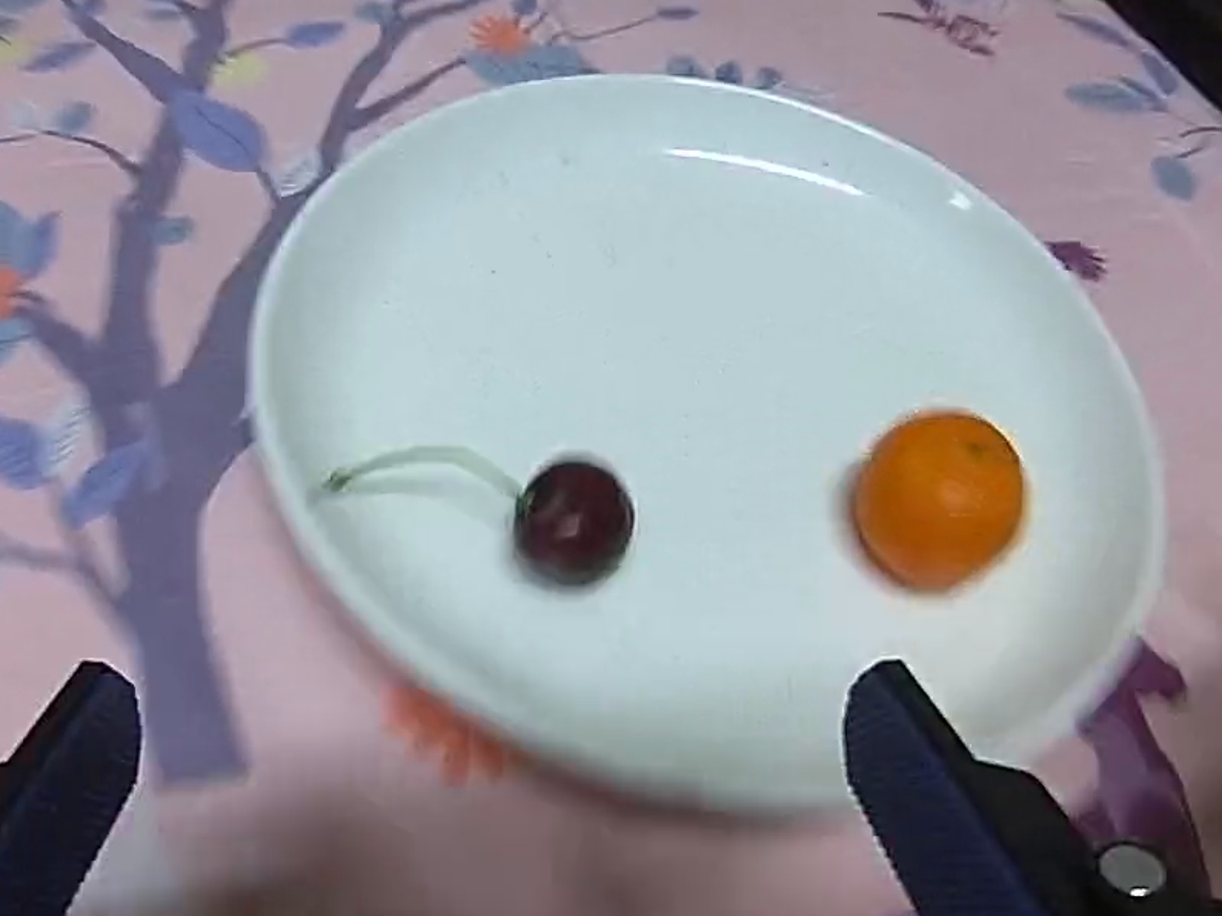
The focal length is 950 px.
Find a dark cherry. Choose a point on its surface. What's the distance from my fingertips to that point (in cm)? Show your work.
Where the fingertips would meet: pixel (487, 668), depth ~ 13.1 cm
Dark cherry: pixel (575, 509), depth ~ 20.9 cm
Forward = object depth - fingertip depth = 20.9 - 13.1 = 7.8 cm
Right of the fingertips ~ 1.9 cm
Down from the fingertips ~ -1.5 cm
Straight-line distance = sqrt(forward**2 + right**2 + down**2) = sqrt(7.8**2 + 1.9**2 + (-1.5)**2) = 8.2 cm
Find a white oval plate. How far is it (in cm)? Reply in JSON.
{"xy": [703, 288], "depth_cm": 29.3}
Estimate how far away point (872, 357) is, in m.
0.280
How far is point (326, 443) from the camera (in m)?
0.227
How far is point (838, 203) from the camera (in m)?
0.315
